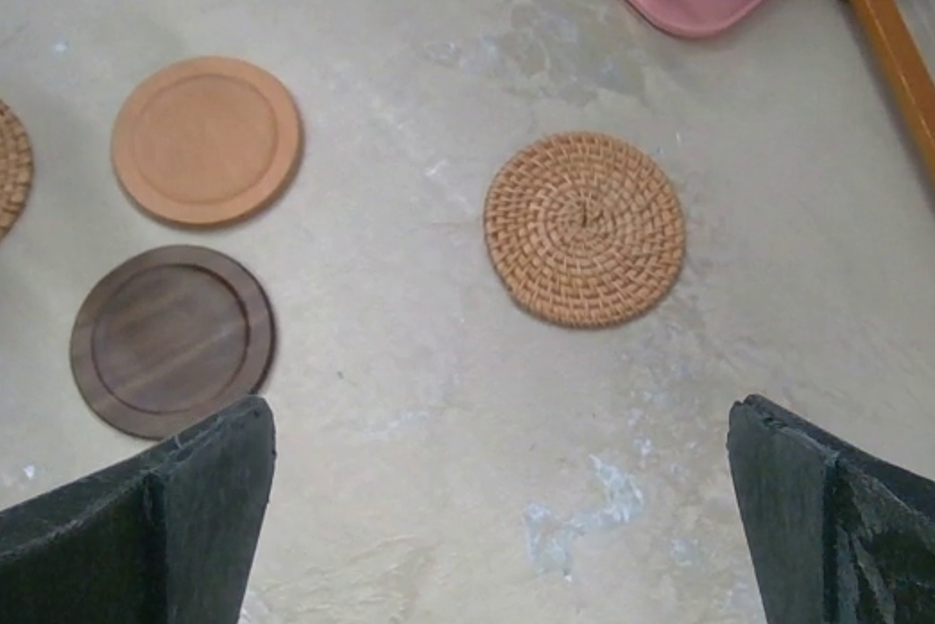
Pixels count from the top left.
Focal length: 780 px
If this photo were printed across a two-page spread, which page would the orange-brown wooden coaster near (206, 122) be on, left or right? left
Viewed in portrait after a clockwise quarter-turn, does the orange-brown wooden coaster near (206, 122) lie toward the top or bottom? top
